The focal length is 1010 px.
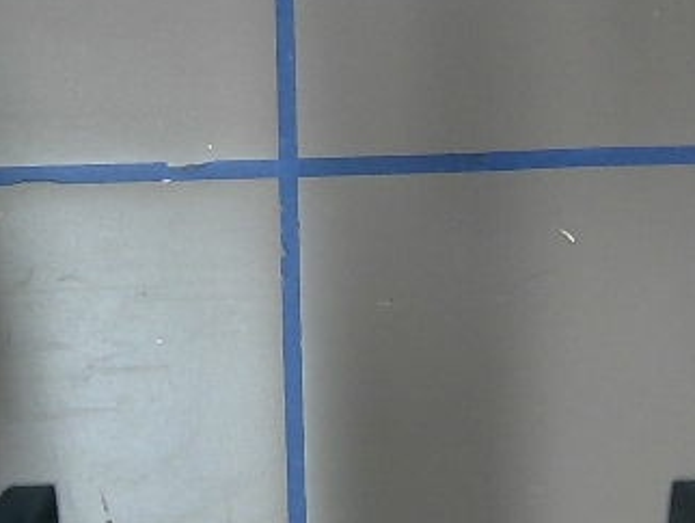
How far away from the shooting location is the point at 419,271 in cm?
53.3

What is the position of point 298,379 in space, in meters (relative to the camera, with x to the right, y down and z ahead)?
(-0.026, 0.062, 0.536)

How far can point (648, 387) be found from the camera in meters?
0.55

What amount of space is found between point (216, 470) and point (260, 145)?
0.17 meters

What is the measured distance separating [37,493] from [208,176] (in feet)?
1.27

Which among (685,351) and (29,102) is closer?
(29,102)

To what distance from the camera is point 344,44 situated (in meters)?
0.51

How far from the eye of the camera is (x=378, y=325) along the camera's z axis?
53.5cm

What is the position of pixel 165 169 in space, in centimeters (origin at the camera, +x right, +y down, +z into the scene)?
(-9.4, -4.7, 51.7)

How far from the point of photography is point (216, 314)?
0.53 meters

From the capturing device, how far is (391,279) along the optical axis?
1.747 ft

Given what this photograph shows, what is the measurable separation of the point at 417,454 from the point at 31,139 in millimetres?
262

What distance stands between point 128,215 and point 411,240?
0.484 ft

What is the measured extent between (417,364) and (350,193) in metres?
0.10

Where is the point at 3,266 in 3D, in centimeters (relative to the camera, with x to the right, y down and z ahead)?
(-18.0, 0.3, 51.8)

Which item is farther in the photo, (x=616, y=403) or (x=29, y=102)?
(x=616, y=403)

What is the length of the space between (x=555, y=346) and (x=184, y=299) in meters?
0.20

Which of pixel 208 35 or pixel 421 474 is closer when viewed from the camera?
pixel 208 35

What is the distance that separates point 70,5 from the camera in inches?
19.80

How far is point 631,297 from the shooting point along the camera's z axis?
21.34 inches

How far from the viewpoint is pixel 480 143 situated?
0.53m
